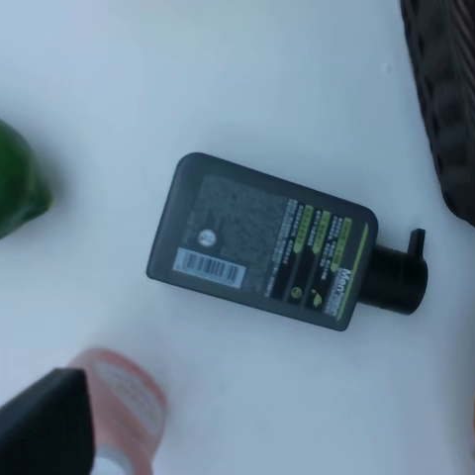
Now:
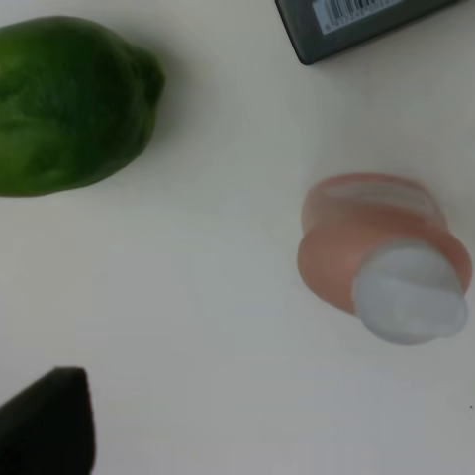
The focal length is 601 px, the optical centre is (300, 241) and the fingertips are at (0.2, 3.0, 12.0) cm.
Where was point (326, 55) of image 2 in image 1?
[165, 281]
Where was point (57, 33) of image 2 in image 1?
out of view
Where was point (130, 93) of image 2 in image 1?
[17, 210]
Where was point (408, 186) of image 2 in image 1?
[156, 397]
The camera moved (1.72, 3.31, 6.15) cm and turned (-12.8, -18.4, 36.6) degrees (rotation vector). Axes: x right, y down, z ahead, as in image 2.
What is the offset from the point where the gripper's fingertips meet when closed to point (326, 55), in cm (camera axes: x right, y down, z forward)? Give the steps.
Same point in image 1: (165, 281)
Lens distortion: small
With the camera's turn undone = (165, 281) rotated by (12.8, 18.4, -36.6) degrees = (356, 166)
Parallax in y = 166 - 55 = 111 px
Pixels from centre = 166 - 241 = -75 px
Depth = (focal length * move down - pixels from centre * move ahead) / parallax = (601 * 3.31 - (-75) * 6.15) / 111 = (1989.31 - (-461.25)) / 111 = 2450.56 / 111 = 22.1 cm
Right of the camera = (x - centre x) * depth / focal length = (326 - 300) * 22.1 / 601 = 1.0 cm
Down from the camera = (y - centre y) * depth / focal length = (55 - 241) * 22.1 / 601 = -6.8 cm
From the fingertips = (right, down, depth) - fingertips = (1.0, -6.8, 22.1) - (0.2, 3.0, 12.0) = (0.8, -9.8, 10.1) cm
Would closing now pinch that exact spot? no
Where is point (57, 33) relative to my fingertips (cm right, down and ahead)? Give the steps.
Same point in image 1: out of view, so can't triangulate
Depth by eye: about 18.5 cm
Right of the camera = (x - centre x) * depth / focal length = (57 - 300) * 18.5 / 601 = -7.5 cm
Down from the camera = (y - centre y) * depth / focal length = (33 - 241) * 18.5 / 601 = -6.4 cm
From the fingertips = (right, down, depth) - fingertips = (-7.5, -6.4, 18.5) - (0.2, 3.0, 12.0) = (-7.7, -9.4, 6.5) cm
Would closing now pinch that exact spot? no
